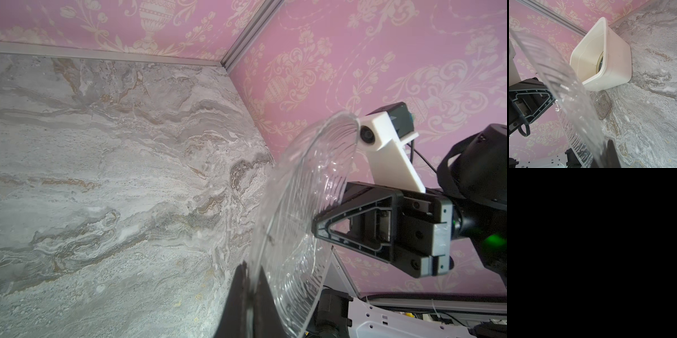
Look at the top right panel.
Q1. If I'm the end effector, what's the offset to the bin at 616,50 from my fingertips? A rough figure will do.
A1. right 5 cm, then up 3 cm, then forward 36 cm

